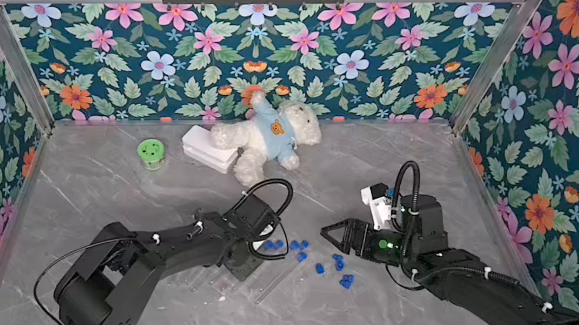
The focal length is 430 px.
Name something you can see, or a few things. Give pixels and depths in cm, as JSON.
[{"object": "white teddy bear blue hoodie", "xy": [272, 131], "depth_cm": 109.3}, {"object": "white box", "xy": [198, 142], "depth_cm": 112.2}, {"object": "green lidded small jar", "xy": [151, 152], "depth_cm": 109.6}]
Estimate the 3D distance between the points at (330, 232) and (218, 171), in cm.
37.4
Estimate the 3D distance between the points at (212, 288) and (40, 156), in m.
0.65
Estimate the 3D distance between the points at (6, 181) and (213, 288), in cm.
59.2
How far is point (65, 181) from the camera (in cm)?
110.6
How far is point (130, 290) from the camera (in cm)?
49.7
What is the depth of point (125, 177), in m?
1.11
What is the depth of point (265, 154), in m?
1.10
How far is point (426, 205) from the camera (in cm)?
70.3
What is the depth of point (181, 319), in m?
0.88
